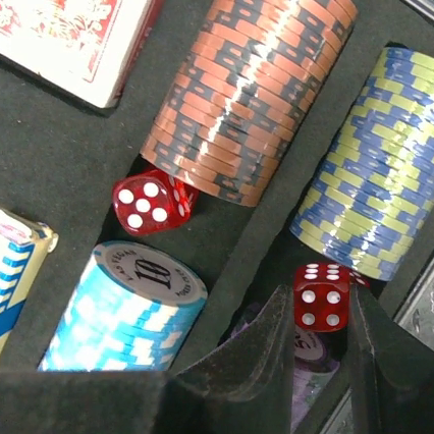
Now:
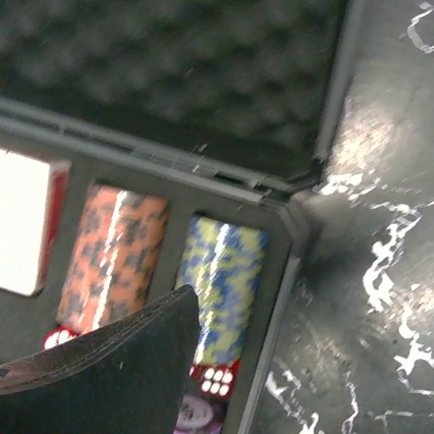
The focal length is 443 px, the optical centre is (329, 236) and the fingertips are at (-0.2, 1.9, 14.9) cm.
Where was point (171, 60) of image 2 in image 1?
out of view
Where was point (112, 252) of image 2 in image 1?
[266, 67]
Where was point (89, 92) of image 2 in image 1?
out of view
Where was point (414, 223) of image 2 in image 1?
out of view
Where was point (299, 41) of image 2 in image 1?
out of view
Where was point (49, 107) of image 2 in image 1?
out of view
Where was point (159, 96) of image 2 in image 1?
out of view
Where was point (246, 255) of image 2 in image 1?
out of view
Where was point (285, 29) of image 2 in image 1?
out of view
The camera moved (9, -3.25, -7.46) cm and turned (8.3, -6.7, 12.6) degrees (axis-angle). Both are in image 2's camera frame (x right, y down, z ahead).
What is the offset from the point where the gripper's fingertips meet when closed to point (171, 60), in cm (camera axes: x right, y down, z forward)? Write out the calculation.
Match in image 1: out of view, so can't triangulate
Estimated depth: about 19.6 cm
Right of the camera: about -7.1 cm
Down from the camera: about -7.9 cm
Offset = (right, down, depth) - fingertips = (-7.1, -7.9, 19.6) - (-0.2, 1.9, 14.9) = (-6.9, -9.8, 4.7) cm
Is that point where the fingertips would close? no
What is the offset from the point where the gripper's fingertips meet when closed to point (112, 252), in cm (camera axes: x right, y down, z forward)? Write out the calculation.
Match in image 1: (266, 67)
Lens distortion: small
With the camera's turn undone = (266, 67) rotated by (-8.3, 6.7, -12.6) degrees = (293, 150)
Parallax in x = 293 - 112 = 181 px
Pixels from centre = 293 - 329 = -36 px
Depth = (focal length * move right - pixels from centre * move ahead) / parallax = (443 * 9 - (-36) * (-7.46)) / 181 = (3987 - 268.56) / 181 = 3718.44 / 181 = 20.5 cm
Right of the camera = (x - centre x) * depth / focal length = (112 - 329) * 20.5 / 443 = -10.0 cm
Down from the camera = (y - centre y) * depth / focal length = (252 - 236) * 20.5 / 443 = 0.7 cm
Offset = (right, down, depth) - fingertips = (-10.0, 0.7, 20.5) - (-0.2, 1.9, 14.9) = (-9.8, -1.2, 5.6) cm
Is that point where the fingertips would close? no
